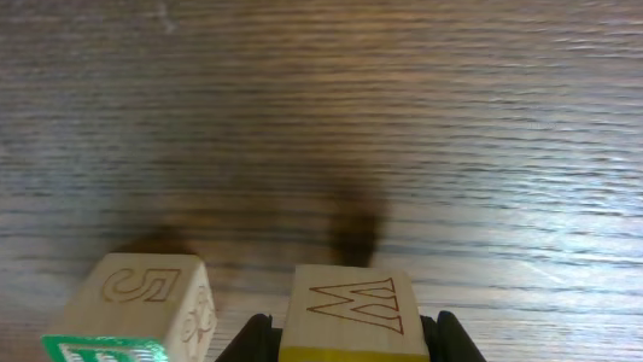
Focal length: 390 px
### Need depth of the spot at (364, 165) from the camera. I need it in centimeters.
10 centimeters

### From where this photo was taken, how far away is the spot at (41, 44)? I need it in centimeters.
9 centimeters

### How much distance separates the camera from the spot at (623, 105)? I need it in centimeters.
9 centimeters

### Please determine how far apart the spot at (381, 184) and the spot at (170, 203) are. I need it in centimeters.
6 centimeters

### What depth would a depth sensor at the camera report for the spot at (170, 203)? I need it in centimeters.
11 centimeters

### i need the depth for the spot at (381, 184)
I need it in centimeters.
10 centimeters

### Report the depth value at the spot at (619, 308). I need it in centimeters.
12 centimeters

